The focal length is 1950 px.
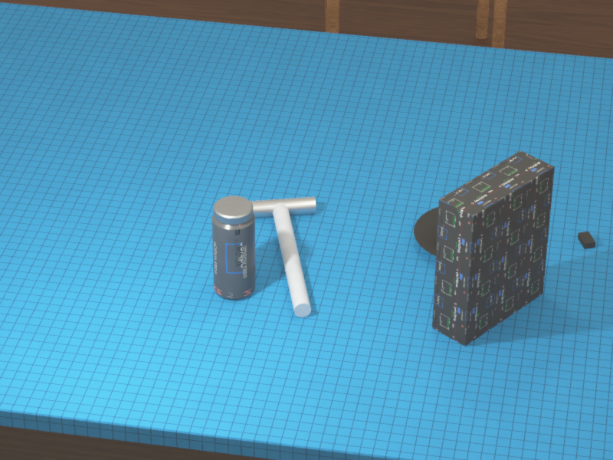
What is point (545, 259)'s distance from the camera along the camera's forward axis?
2.822 meters

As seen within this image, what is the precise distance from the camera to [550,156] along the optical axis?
317.3 cm

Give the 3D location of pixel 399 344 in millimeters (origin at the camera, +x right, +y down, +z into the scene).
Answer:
(132, 162, 2756)

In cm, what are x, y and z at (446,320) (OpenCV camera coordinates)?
(19.8, 12.9, 275.8)

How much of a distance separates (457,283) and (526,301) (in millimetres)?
168

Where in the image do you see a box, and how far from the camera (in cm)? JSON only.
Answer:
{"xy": [492, 247], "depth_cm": 269.6}

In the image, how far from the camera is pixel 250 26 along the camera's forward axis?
3.531 metres

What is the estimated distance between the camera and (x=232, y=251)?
109.69 inches

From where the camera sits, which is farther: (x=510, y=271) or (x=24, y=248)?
(x=24, y=248)

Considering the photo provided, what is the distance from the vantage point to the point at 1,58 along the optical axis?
342.8 cm

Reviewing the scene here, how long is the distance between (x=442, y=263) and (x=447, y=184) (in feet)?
1.337

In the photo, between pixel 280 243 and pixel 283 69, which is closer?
pixel 280 243

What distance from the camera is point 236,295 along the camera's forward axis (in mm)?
2830

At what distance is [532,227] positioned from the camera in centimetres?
275.5

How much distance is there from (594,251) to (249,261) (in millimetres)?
537

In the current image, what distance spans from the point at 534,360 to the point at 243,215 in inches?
18.03

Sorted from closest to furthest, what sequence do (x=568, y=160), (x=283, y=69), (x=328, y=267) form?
(x=328, y=267) < (x=568, y=160) < (x=283, y=69)

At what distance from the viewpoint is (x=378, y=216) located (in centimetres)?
302.4

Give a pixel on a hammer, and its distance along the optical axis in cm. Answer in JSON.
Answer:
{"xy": [289, 243], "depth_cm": 291.7}
